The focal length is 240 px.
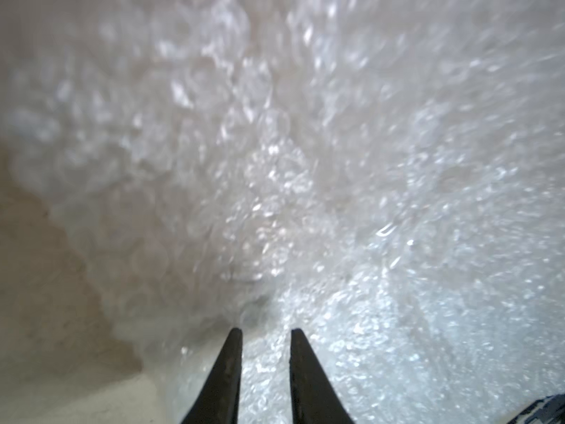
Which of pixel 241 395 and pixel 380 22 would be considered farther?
pixel 241 395

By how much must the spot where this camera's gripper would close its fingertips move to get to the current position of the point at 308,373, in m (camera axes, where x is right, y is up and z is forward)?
(0.014, 0.004, -0.024)

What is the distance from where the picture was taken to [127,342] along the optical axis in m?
0.086

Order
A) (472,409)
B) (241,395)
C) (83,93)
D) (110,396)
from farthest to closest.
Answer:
(472,409) → (241,395) → (110,396) → (83,93)

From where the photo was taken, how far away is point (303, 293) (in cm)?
11.1

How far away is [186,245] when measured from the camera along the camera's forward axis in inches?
3.36

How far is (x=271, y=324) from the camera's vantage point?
109mm

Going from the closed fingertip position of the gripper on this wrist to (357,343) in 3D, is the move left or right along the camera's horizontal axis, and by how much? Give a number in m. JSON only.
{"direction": "right", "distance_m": 0.047}

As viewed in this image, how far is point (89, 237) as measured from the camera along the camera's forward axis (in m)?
0.073

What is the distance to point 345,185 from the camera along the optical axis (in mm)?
103

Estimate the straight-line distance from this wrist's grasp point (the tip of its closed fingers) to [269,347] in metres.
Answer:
0.020

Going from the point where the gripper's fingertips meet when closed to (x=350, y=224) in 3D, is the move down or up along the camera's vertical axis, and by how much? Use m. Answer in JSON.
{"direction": "up", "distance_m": 0.044}

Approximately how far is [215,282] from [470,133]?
0.135m

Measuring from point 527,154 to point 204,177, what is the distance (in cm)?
17.6

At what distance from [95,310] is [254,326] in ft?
0.202

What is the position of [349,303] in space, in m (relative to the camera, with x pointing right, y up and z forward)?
(0.033, -0.044, 0.124)

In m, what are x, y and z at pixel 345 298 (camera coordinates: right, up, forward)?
(0.031, -0.040, 0.122)

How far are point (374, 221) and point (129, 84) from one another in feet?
0.355

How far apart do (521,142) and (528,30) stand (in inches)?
1.99

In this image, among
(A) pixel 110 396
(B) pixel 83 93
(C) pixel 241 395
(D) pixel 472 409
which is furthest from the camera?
(D) pixel 472 409

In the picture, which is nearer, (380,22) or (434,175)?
(380,22)

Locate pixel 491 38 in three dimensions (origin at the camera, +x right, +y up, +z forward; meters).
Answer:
(0.092, 0.072, 0.111)

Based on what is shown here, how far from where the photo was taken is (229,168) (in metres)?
0.083

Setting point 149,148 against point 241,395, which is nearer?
point 149,148

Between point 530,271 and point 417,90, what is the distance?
0.550ft

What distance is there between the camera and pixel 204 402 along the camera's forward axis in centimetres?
6.0

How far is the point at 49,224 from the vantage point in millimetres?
68
